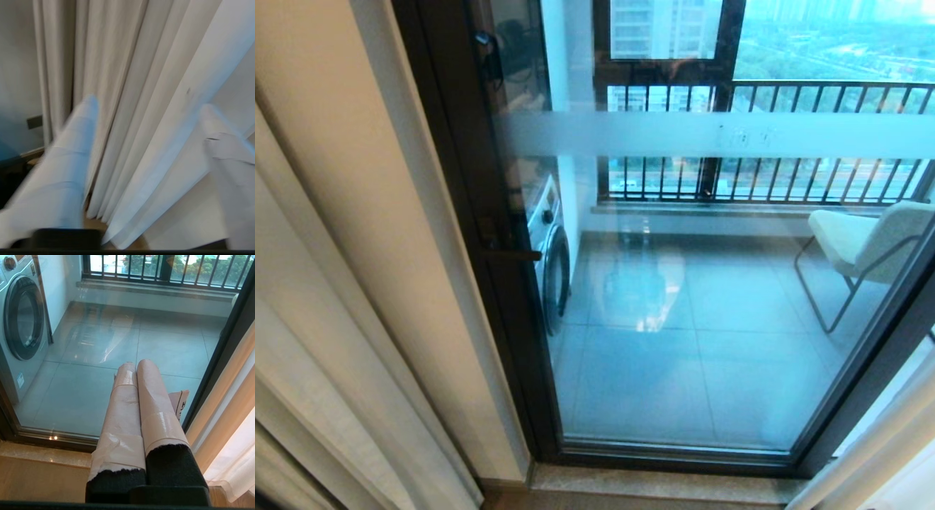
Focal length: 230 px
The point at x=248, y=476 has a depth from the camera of 990 mm.
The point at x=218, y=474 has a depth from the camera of 1106 mm.
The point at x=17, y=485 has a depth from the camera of 1117 mm.
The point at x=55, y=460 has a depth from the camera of 1219 mm.
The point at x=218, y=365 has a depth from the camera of 887 mm.
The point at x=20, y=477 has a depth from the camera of 1145 mm.
